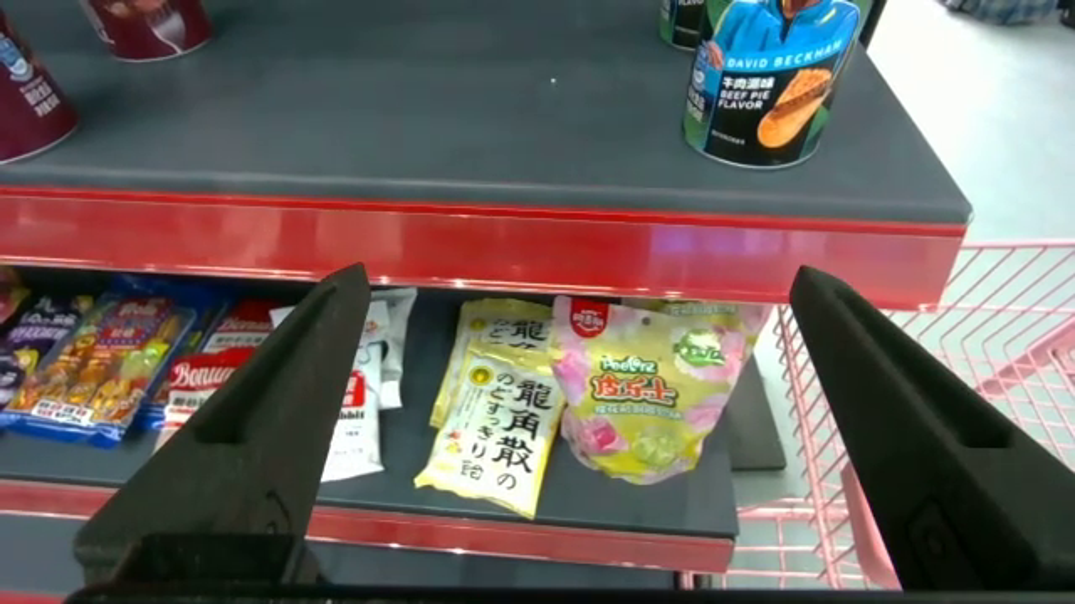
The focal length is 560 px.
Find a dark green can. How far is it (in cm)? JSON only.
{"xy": [775, 76], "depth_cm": 22.5}
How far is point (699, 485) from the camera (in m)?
0.585
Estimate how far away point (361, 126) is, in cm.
29.2
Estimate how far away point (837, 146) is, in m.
0.266
